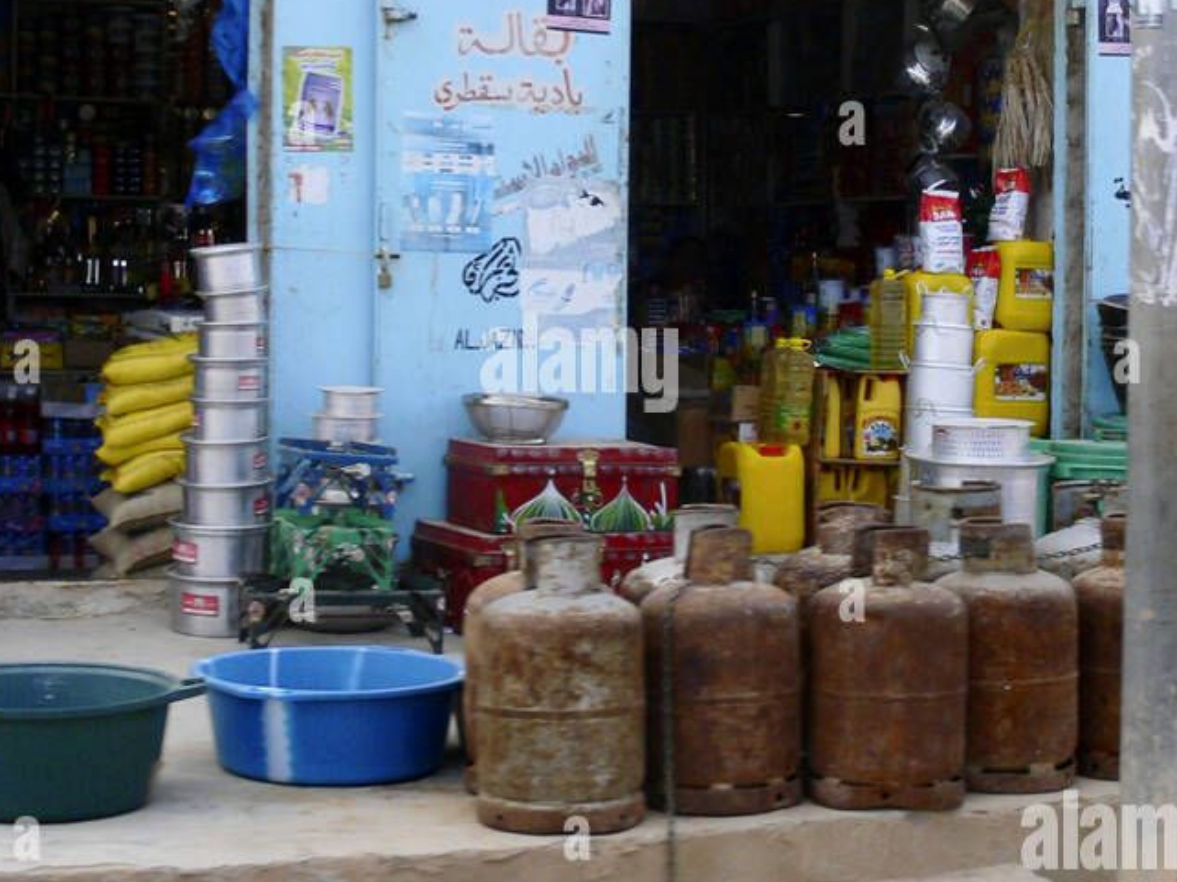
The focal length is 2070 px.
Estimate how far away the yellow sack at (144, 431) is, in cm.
855.5
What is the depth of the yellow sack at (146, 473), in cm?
850.0
